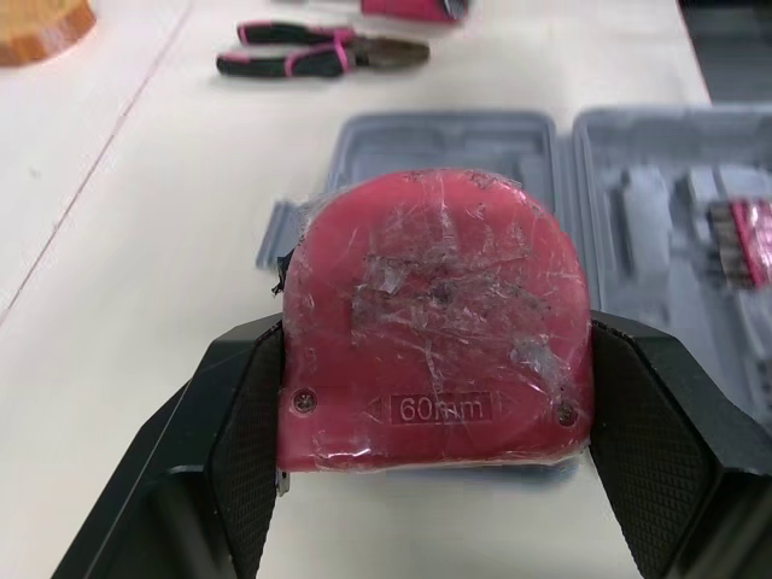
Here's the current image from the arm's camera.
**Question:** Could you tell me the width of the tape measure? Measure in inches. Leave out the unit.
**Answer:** 2.2

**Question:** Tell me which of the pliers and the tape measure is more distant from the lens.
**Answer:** pliers

